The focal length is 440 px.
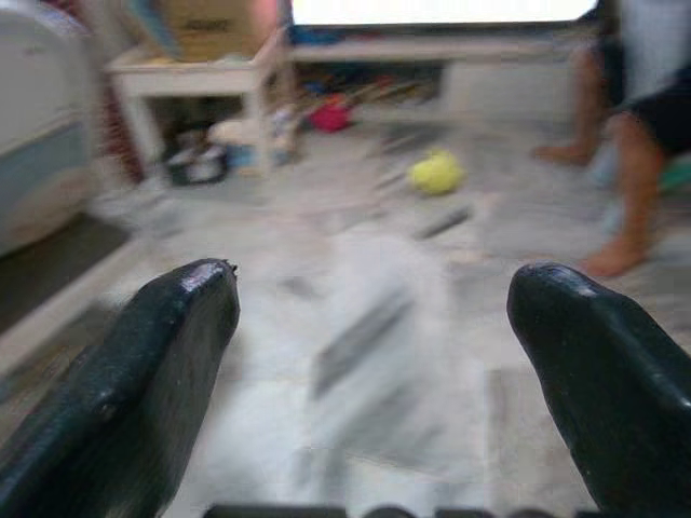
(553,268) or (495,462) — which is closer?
(553,268)

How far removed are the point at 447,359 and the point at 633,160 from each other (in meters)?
0.62

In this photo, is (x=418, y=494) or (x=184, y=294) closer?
(x=184, y=294)

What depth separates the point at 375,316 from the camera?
1056 mm

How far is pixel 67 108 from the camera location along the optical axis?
1.895ft

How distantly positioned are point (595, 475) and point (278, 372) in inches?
36.12

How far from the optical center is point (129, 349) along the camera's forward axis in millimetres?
61

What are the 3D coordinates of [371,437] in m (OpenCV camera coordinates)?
(0.047, 0.342, 0.841)

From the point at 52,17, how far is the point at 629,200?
3.833 feet

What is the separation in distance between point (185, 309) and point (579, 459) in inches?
2.87

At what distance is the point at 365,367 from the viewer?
0.95 meters

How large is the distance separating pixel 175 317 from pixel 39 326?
0.66 metres

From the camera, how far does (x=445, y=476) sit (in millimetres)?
787

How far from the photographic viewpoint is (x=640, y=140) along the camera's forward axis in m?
0.97

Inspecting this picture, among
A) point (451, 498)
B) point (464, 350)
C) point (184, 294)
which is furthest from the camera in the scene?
point (464, 350)

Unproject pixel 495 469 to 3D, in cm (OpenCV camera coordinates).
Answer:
(26.6, 38.1, 79.2)

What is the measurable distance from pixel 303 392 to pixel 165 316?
88.9cm

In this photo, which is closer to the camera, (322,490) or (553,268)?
(553,268)

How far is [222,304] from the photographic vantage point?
0.09 m

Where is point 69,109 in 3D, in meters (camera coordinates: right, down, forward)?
(-0.365, -0.196, 0.581)

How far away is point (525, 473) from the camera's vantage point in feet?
2.58

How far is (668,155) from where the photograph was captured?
98.6 cm

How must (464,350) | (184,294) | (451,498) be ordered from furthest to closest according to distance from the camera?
(464,350), (451,498), (184,294)
